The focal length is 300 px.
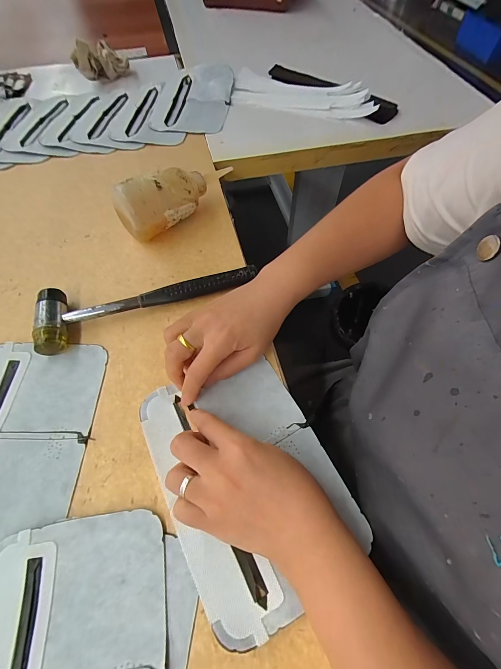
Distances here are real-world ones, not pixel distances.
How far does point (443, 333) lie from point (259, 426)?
0.16 meters

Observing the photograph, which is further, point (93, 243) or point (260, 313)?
point (93, 243)

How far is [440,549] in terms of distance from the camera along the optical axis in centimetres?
16.0

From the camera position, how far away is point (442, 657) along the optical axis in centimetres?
15.7

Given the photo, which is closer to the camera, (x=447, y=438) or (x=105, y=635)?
(x=447, y=438)

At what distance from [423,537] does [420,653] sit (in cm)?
5.2

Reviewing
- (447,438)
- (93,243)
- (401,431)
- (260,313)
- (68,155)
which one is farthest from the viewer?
(68,155)

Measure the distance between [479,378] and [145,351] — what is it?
0.28 m

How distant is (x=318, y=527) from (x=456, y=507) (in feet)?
0.26

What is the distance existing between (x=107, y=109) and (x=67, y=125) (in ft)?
0.27

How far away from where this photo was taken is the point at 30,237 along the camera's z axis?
1.280 ft

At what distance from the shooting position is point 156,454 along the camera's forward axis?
254 mm

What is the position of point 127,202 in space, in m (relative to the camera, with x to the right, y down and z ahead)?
(-0.138, -0.148, 0.334)

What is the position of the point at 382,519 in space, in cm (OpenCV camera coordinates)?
(9.5, 13.4, 21.7)

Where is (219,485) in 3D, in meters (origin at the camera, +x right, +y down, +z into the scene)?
(-0.021, 0.103, 0.203)

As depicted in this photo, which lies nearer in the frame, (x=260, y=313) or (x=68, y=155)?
(x=260, y=313)

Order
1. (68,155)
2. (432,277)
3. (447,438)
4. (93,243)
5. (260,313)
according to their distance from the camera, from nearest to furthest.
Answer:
(447,438)
(432,277)
(260,313)
(93,243)
(68,155)

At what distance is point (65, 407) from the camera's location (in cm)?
27.9

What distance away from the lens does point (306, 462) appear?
252mm

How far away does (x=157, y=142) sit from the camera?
494 millimetres

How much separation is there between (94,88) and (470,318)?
29.84 inches

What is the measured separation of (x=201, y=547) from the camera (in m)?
0.22

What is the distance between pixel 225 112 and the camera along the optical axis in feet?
1.77
